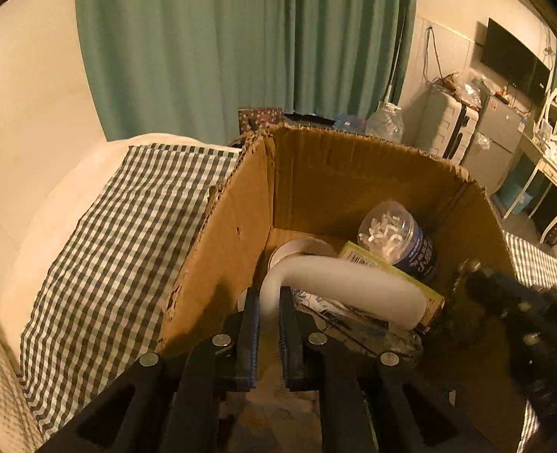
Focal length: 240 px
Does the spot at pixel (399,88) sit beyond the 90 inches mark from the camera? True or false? false
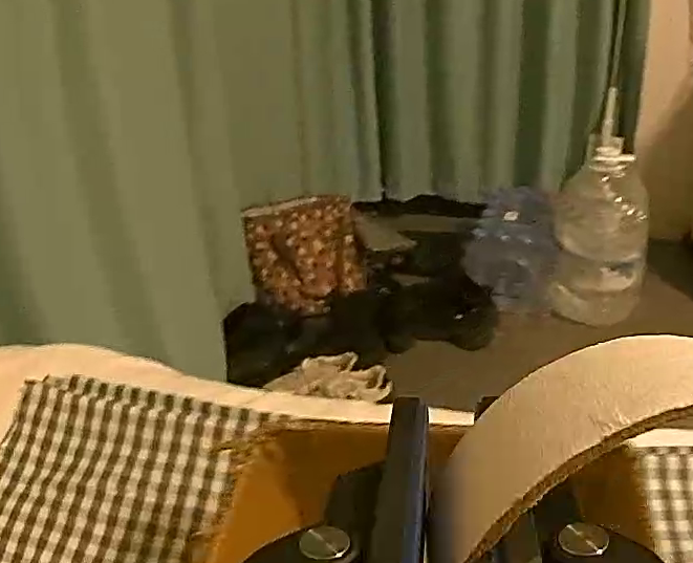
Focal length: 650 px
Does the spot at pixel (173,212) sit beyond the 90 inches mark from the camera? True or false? false
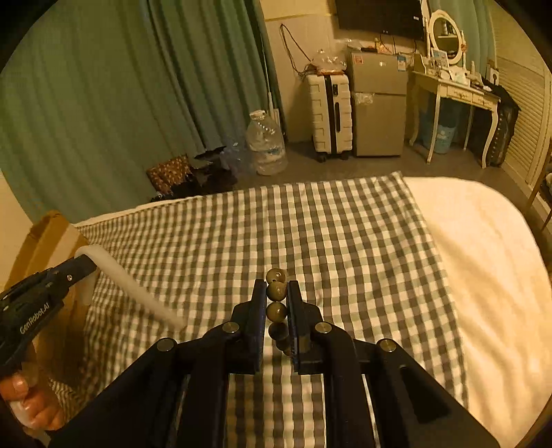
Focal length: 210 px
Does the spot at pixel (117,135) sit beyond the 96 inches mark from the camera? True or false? false
